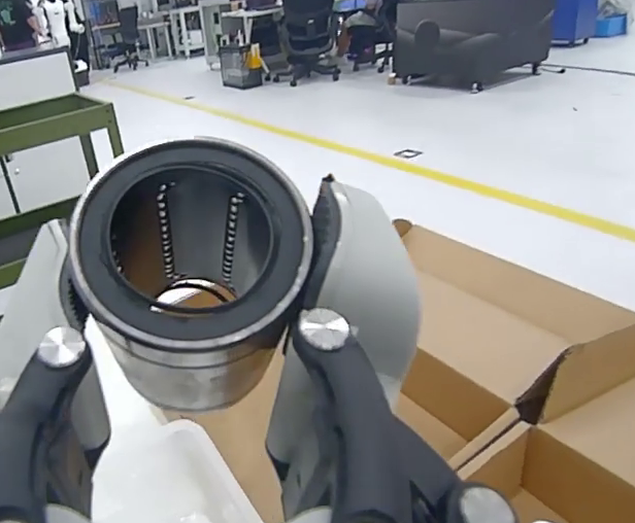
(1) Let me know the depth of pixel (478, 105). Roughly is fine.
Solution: 317 cm
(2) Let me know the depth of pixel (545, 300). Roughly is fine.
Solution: 61 cm
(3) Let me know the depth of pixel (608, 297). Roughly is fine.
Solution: 156 cm
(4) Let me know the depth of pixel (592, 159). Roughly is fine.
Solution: 237 cm
